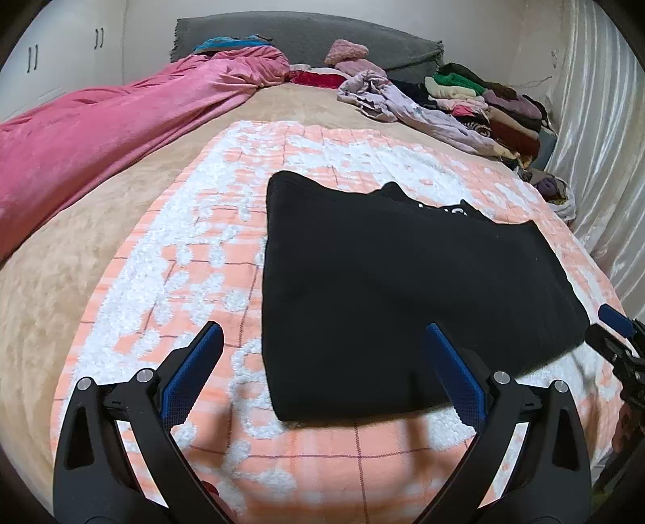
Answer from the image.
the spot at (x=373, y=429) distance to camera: 12.5 centimetres.
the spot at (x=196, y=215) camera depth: 24.4 centimetres.
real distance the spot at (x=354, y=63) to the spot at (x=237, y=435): 181.0 centimetres.
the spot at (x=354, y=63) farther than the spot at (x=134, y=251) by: 106.4 centimetres.
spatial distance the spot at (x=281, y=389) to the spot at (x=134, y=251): 19.8 centimetres.
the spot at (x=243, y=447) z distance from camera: 10.8 centimetres.
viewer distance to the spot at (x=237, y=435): 11.2 centimetres.
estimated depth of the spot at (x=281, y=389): 12.0 centimetres.
